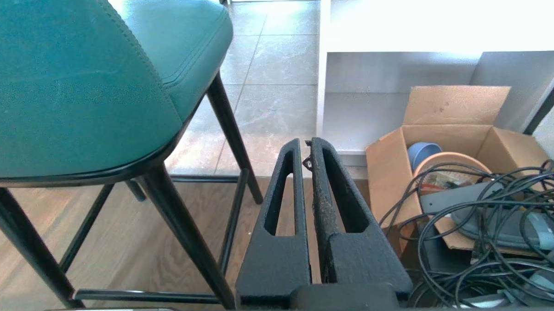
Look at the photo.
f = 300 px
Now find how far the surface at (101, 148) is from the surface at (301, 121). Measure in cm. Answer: 94.8 centimetres
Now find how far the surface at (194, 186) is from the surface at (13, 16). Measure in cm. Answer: 79.9 centimetres
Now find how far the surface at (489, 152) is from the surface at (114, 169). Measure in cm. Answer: 86.9 centimetres
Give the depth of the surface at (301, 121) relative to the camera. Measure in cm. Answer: 119.0 centimetres
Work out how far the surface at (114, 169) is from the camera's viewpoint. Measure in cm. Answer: 31.4 centimetres
